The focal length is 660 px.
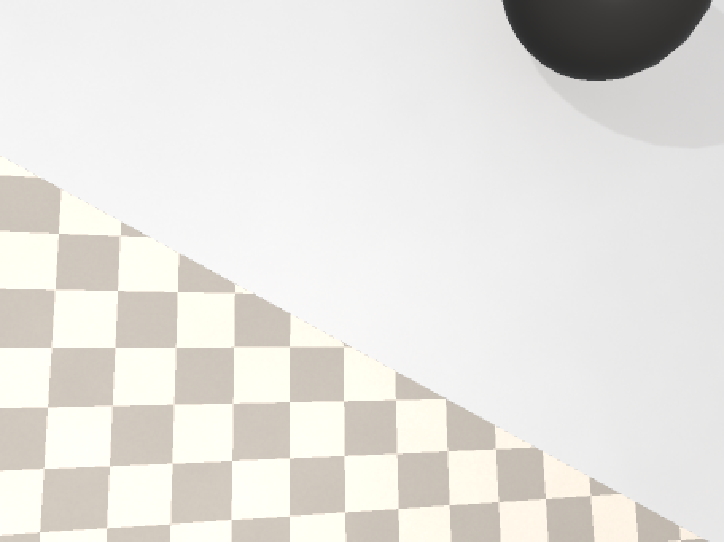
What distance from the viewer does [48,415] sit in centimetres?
15.3

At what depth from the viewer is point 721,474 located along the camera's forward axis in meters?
0.184

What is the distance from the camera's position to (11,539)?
5.76 inches

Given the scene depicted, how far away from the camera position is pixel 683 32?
0.165 meters

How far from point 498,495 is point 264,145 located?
0.364ft

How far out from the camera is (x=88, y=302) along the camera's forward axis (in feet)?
0.525

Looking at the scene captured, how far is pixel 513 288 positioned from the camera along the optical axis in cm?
18.3

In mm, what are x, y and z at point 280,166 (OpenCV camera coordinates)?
(-21, -28, 177)

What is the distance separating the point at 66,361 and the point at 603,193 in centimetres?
15.3

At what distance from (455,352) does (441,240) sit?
3.1 cm

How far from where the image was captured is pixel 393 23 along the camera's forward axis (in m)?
0.193

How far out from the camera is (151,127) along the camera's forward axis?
0.172m

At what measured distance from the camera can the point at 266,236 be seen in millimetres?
172

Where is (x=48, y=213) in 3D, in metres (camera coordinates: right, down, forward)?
(-0.074, -0.013, 0.163)

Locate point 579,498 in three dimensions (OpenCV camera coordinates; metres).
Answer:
(0.059, 0.062, 0.174)
